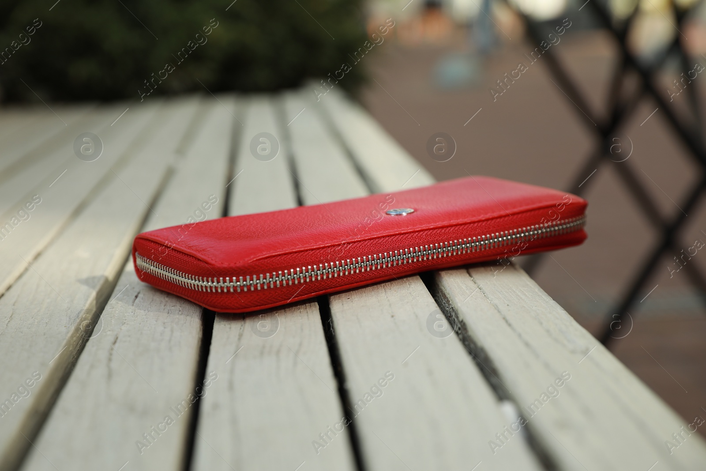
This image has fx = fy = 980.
The red wallet at x=354, y=240 has a depth from the camera of 397 millimeters.
The metal zipper teeth at x=358, y=262 and the red wallet at x=354, y=240 are 9 millimeters apart.
Of pixel x=274, y=404 and the metal zipper teeth at x=358, y=262, the lower depth value goes to pixel x=274, y=404.
